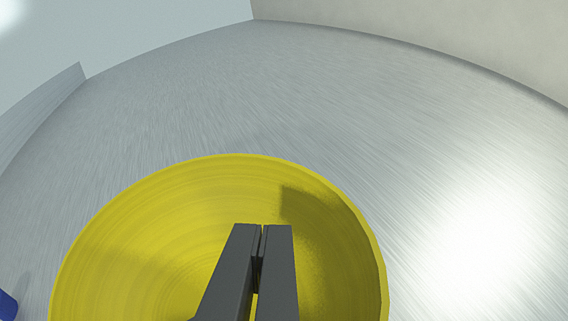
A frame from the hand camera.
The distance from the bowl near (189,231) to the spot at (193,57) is 0.724 m.
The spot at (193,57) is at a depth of 0.738 m.
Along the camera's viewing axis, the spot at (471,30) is 0.374 m out.
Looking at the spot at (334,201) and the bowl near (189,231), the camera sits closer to the spot at (334,201).
